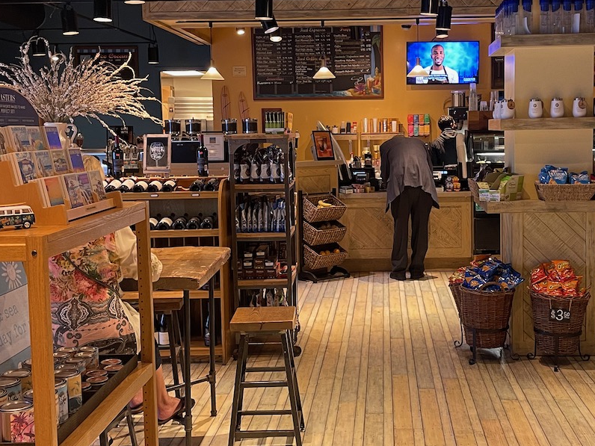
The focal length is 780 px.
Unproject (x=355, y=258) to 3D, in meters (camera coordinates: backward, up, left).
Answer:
(-9.37, -0.43, -0.70)

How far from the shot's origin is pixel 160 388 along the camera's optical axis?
4.44 m

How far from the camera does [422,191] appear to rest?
8.42 metres

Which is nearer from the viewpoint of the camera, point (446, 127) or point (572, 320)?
point (572, 320)

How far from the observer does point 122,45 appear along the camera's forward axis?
1570 cm

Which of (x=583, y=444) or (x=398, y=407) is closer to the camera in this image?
(x=583, y=444)

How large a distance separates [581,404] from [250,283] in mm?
2554

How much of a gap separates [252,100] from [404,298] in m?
6.82

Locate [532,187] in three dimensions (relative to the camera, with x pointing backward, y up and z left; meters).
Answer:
(-5.66, 0.26, -1.75)

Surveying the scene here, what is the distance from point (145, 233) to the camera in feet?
8.97

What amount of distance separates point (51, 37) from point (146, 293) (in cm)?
1477

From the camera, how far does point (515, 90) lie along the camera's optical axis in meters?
5.61

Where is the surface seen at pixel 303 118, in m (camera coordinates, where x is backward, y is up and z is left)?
(-13.73, 1.84, -0.11)

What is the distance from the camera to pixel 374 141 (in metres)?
13.3

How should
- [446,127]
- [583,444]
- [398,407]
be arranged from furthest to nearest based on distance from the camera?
1. [446,127]
2. [398,407]
3. [583,444]

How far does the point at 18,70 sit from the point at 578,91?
4.30 m

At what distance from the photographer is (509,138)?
19.1ft

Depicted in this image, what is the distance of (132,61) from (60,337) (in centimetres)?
1348

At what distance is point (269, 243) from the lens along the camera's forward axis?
6217 millimetres

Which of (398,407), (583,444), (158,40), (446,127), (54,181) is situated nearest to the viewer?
(54,181)

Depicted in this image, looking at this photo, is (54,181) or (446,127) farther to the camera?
(446,127)

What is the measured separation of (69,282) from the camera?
3322 mm

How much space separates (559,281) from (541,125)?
1.11 meters
